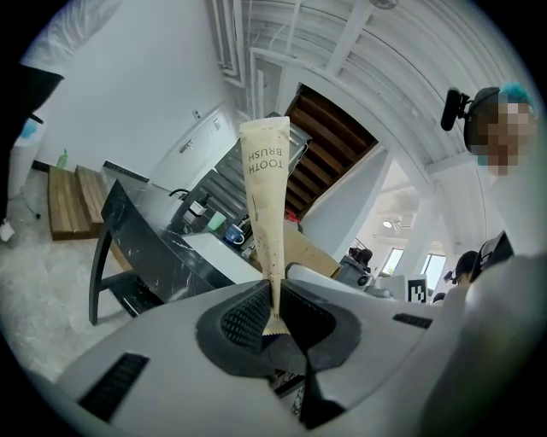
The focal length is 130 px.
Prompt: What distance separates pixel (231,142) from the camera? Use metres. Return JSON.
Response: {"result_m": 3.12}

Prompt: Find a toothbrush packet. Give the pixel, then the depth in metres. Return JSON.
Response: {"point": [267, 197], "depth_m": 0.10}

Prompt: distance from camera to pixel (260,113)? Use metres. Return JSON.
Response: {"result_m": 2.02}

